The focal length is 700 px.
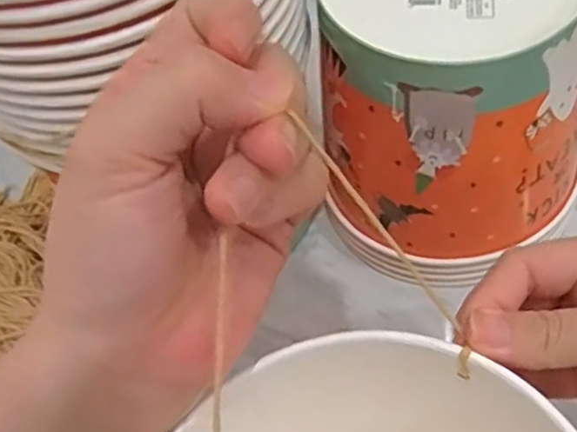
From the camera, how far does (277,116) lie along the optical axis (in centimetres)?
19.9

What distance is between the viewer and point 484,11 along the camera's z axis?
0.33 m

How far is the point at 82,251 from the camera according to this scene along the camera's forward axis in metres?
0.20

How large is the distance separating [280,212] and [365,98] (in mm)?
132

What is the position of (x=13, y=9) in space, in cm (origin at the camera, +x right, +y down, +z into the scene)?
(-9.0, -6.7, 25.3)

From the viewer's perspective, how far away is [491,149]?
1.079ft

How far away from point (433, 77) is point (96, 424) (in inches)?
7.64

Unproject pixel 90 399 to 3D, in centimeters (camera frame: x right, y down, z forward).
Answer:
(-5.9, 5.6, 21.4)

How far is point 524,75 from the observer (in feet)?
0.99

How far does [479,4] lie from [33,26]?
192 millimetres

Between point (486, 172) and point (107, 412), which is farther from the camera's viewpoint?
point (486, 172)

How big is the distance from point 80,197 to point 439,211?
0.21m

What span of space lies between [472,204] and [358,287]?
0.309 ft

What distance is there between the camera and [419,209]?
1.200ft

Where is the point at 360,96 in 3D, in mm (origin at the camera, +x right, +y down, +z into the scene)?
(35, -56, 337)

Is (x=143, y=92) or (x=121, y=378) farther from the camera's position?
(x=121, y=378)

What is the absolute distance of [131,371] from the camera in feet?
0.69

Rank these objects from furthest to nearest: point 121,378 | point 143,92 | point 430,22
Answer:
point 430,22, point 121,378, point 143,92

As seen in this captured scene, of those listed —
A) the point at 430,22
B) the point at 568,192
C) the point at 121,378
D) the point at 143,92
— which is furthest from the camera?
the point at 568,192

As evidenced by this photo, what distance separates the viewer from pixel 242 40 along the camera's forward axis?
0.21 m

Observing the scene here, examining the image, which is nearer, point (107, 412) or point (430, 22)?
point (107, 412)

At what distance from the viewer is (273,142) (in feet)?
0.64

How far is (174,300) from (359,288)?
219 mm
